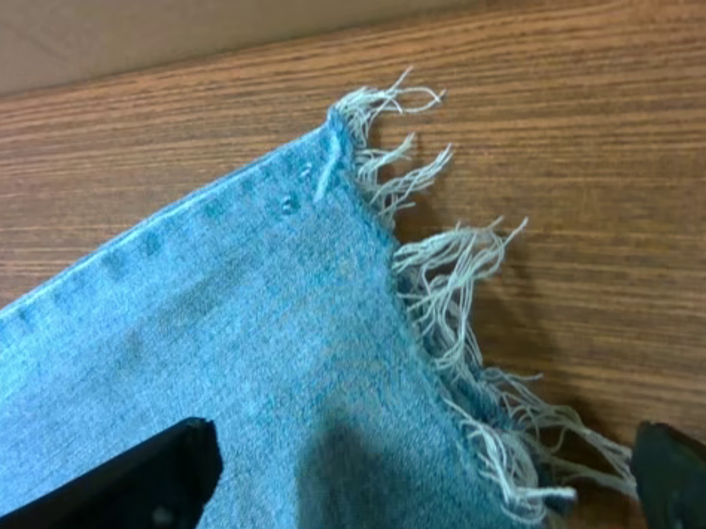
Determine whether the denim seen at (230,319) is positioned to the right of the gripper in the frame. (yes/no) no
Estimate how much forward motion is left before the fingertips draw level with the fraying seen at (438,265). 3.9 centimeters
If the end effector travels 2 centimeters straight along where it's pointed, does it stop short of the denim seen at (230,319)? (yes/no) yes
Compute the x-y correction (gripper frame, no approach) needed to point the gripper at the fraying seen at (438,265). 0.3 centimeters right, 2.1 centimeters up
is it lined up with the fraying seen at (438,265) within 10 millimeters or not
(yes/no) no
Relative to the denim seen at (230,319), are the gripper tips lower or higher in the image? lower
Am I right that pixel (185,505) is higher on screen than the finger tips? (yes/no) no
